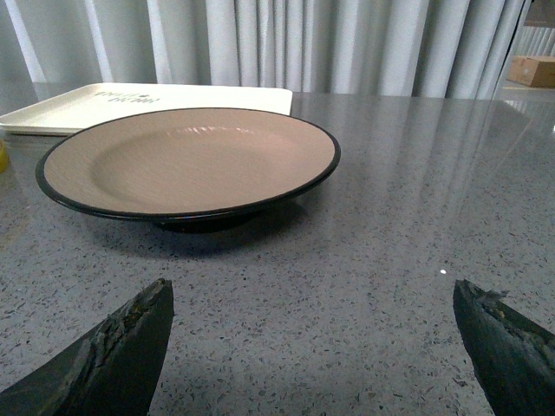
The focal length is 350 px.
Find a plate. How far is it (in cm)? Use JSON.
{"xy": [186, 159], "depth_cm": 32.4}
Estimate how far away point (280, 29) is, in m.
0.631
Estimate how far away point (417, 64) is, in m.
0.678
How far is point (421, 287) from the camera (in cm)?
20.9
